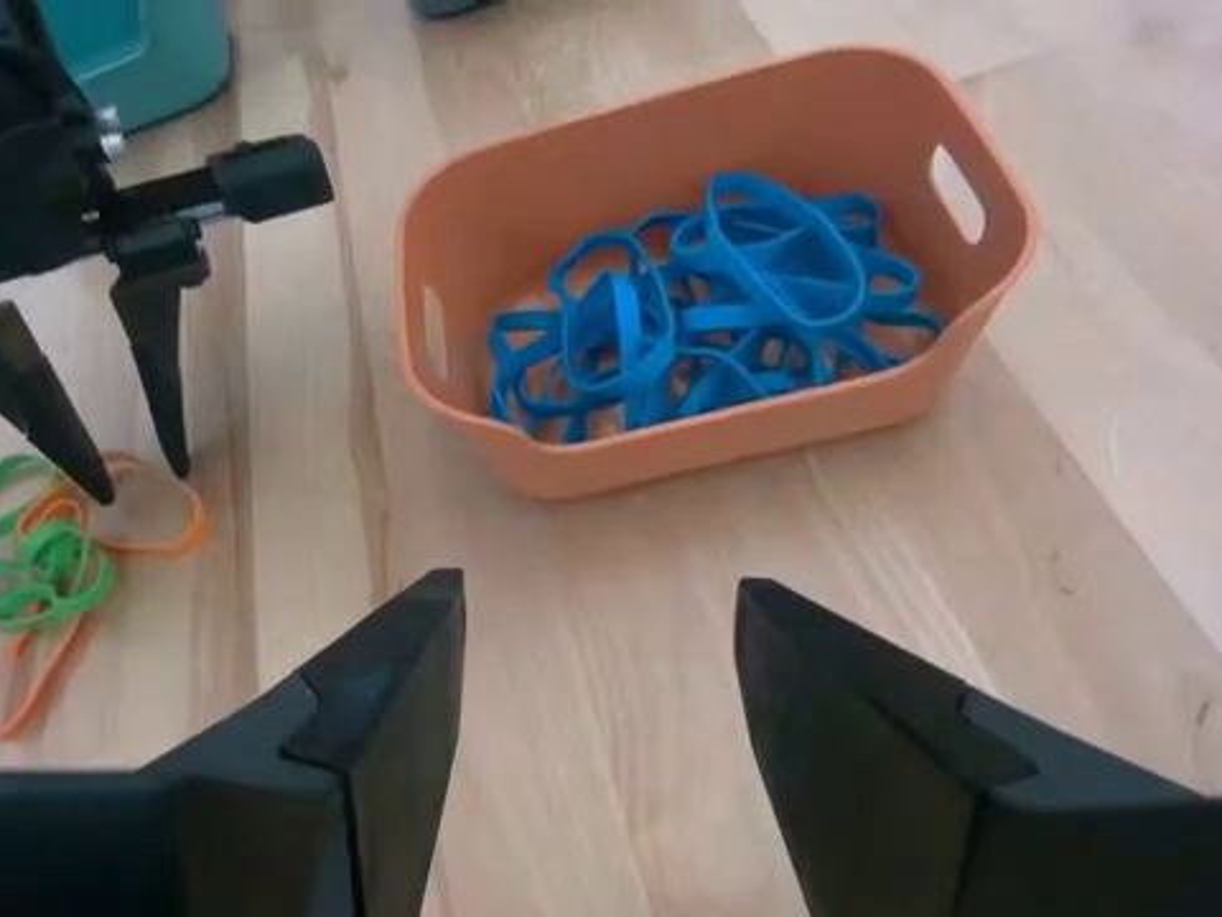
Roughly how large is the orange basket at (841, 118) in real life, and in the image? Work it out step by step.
Physical size ≈ 15.5 cm
Opposite edges: (399, 347), (1023, 198)
Size in pixels = √((1023 − 399)² + (347 − 198)²) = 642 px
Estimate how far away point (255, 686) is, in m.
0.24
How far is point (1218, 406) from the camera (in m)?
0.21
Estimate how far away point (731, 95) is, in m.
0.24
